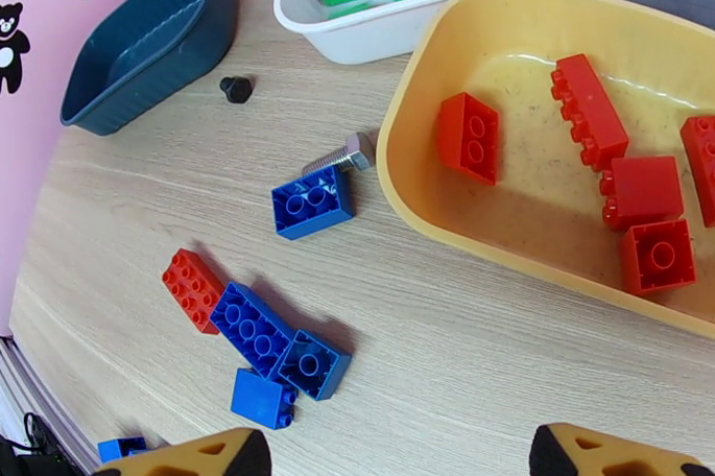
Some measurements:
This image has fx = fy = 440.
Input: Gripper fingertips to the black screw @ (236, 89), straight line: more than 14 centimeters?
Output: Yes
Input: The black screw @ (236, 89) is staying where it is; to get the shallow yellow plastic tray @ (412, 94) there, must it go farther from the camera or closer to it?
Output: farther
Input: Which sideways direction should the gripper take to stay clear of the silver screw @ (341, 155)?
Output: right
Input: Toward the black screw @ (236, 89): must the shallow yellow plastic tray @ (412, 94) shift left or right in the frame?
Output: left
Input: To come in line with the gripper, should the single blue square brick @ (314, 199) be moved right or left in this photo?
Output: right
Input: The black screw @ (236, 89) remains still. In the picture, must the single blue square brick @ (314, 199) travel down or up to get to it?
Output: up
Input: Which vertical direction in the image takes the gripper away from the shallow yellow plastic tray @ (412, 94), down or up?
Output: down
